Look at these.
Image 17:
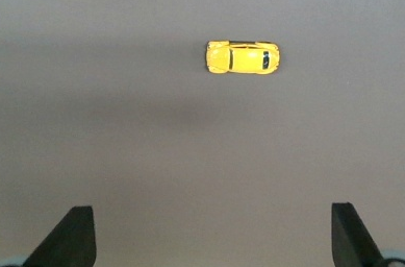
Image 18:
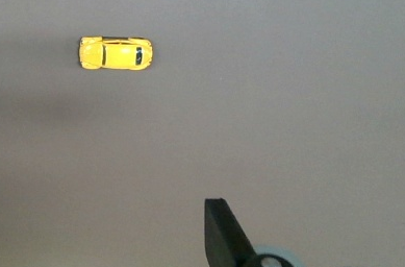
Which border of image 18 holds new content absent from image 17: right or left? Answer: Right.
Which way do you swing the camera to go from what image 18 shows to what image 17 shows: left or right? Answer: Left.
